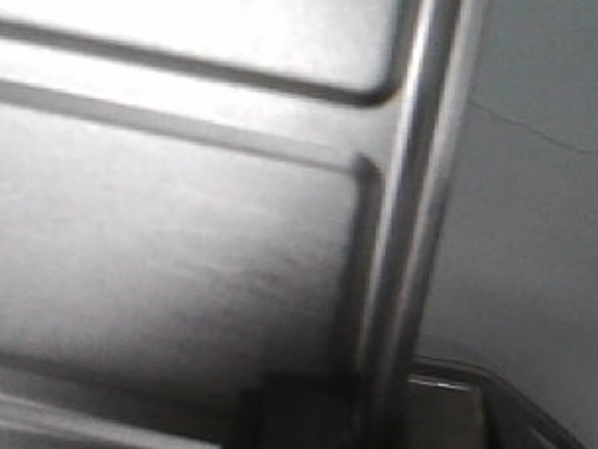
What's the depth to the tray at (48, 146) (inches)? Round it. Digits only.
5
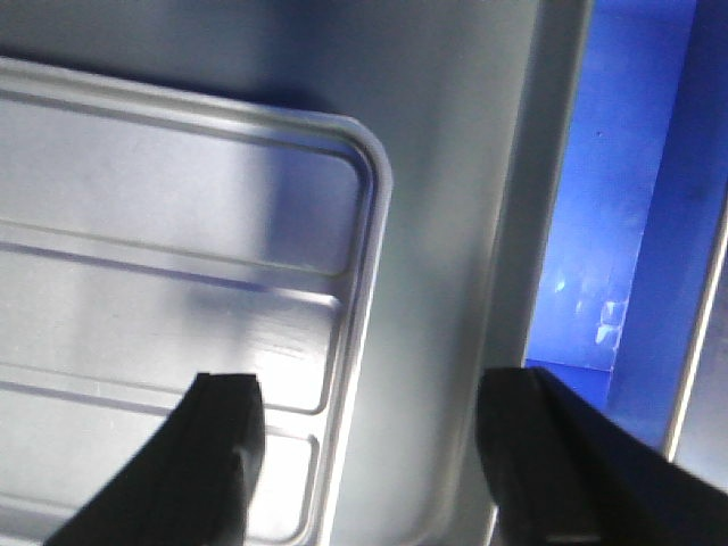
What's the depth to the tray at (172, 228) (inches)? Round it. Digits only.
6
